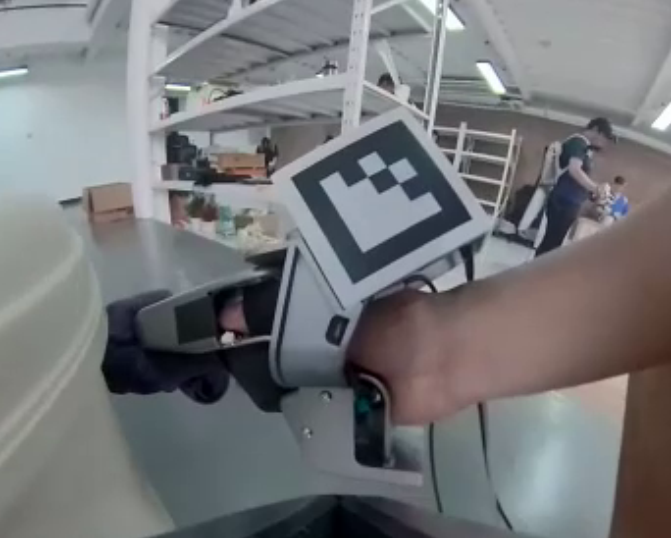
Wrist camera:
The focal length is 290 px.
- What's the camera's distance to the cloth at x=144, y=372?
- Somewhere near 14 centimeters.
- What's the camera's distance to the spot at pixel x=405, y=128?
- Somewhere near 11 centimeters.
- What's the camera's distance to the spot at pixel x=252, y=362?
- Somewhere near 13 centimeters.
